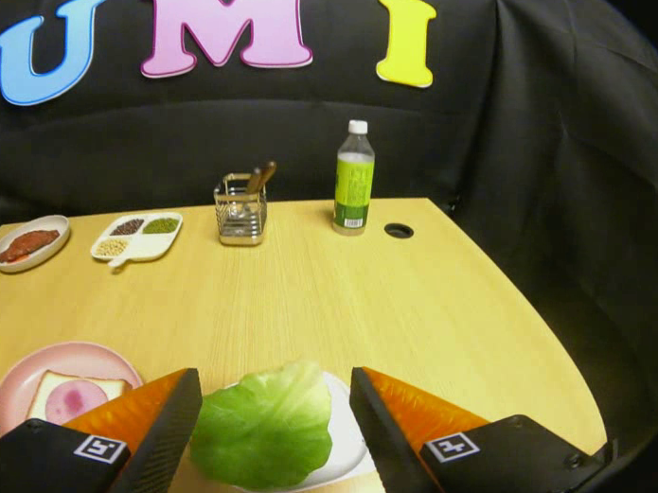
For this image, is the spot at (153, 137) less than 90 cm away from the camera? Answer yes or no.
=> Yes
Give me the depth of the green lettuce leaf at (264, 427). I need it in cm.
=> 15.6 cm
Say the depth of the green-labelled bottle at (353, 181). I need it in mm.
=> 492 mm
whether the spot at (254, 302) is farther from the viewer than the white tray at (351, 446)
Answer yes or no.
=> Yes
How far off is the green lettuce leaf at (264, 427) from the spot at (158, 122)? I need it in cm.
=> 67.8 cm
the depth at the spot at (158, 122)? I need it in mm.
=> 552 mm
